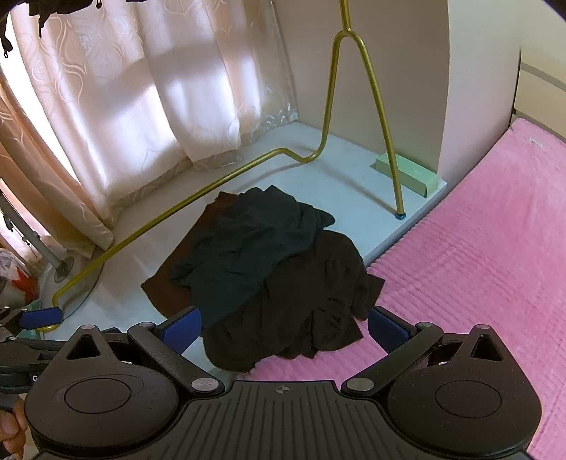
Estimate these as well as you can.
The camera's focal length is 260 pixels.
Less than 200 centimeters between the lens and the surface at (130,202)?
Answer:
yep
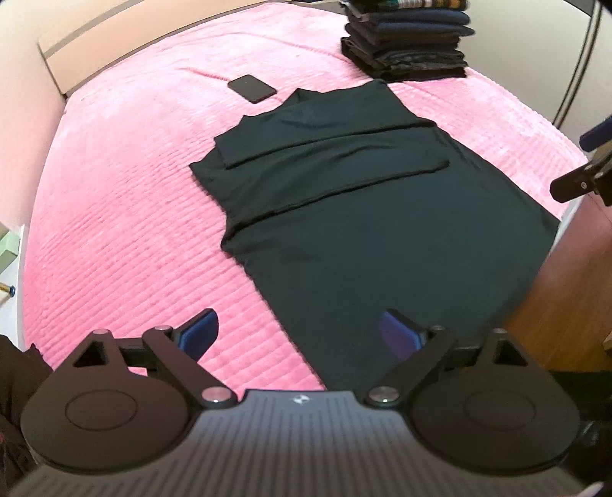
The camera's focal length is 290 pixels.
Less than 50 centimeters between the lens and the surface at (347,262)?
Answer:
yep
